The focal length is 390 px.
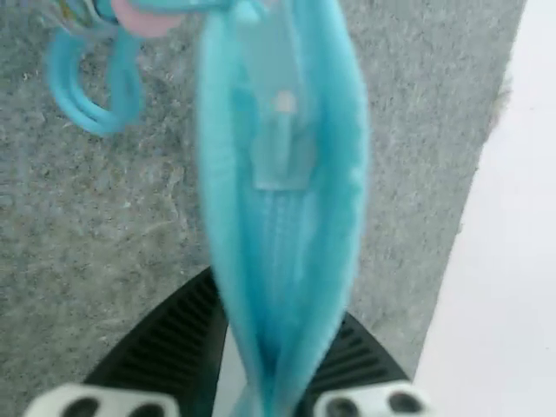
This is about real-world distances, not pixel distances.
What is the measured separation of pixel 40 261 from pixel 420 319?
427 millimetres

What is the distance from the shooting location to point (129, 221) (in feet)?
0.815

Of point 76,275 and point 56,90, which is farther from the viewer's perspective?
point 76,275

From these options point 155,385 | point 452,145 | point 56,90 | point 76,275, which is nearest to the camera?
point 155,385

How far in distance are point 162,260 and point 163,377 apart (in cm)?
19.7

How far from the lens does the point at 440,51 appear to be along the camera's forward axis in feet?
1.212

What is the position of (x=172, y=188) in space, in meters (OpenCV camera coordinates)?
(-0.075, -0.013, 0.258)

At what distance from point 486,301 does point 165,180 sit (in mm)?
392

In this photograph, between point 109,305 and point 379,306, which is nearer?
point 109,305

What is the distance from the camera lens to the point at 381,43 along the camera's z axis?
324mm

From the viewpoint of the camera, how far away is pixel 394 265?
435 millimetres

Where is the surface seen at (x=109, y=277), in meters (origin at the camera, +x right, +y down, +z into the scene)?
(-0.113, 0.044, 0.253)

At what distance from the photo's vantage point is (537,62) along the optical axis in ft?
1.352

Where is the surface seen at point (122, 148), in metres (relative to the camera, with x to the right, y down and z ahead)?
(-0.097, -0.036, 0.233)

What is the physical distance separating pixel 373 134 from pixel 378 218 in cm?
8.9

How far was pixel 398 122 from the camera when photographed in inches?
14.44

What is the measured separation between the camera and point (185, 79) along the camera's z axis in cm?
24.1

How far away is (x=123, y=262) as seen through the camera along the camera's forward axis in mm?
255

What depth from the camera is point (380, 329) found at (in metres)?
0.452

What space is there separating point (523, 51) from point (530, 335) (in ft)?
1.000

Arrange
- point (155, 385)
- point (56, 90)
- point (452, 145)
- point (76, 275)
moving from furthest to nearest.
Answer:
point (452, 145), point (76, 275), point (56, 90), point (155, 385)

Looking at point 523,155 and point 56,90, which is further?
point 523,155

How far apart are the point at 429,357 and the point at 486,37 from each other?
0.388m
